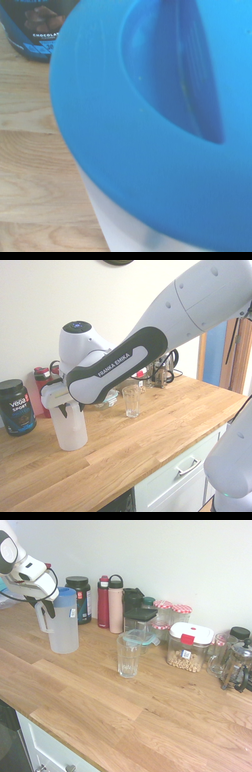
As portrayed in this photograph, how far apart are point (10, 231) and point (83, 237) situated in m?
0.069

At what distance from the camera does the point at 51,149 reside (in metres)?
0.339

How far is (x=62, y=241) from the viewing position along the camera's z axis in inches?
11.69

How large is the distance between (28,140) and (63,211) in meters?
0.088

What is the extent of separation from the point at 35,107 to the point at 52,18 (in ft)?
0.328

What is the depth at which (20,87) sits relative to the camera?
15.06 inches

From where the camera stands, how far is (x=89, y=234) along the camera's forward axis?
30.1 centimetres

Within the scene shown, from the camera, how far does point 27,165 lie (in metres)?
0.332

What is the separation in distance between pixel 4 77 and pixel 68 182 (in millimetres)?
162

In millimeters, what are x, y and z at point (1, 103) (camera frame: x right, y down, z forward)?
(-143, -26, 371)

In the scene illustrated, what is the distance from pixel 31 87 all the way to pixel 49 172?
0.114 metres

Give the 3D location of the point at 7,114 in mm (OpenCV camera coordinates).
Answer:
(-134, -13, 363)

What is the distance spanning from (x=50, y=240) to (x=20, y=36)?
0.753ft

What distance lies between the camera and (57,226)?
0.304 metres

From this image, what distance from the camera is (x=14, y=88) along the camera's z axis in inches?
15.04

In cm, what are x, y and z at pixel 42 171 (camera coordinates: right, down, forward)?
(-8.5, 4.7, 32.8)

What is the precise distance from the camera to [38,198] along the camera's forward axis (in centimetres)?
31.6

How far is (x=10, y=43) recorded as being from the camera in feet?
1.299
